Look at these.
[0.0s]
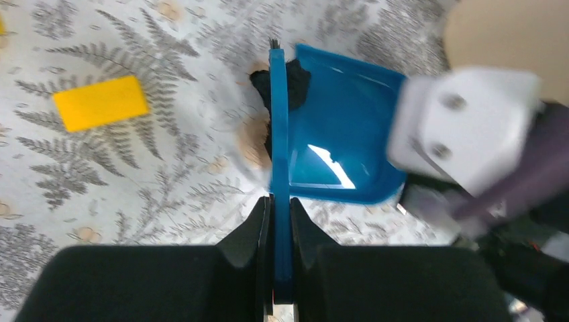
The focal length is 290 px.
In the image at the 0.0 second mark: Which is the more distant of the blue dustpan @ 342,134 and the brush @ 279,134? The blue dustpan.
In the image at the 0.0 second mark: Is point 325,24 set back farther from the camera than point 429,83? Yes.
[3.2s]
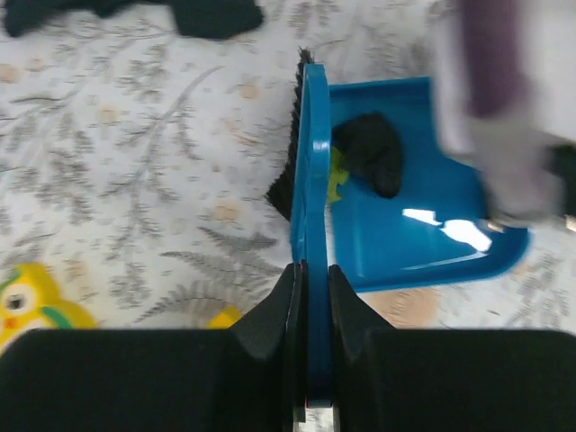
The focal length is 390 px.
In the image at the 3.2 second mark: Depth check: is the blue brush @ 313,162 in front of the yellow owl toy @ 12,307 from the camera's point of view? Yes.
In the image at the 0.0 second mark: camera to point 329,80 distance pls Approx. 25.1 centimetres.
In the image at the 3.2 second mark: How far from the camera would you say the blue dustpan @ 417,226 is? Approx. 23.4 centimetres.
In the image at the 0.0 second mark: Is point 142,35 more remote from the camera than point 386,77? No.
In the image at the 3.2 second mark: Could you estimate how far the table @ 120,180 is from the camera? Approx. 24.9 centimetres.
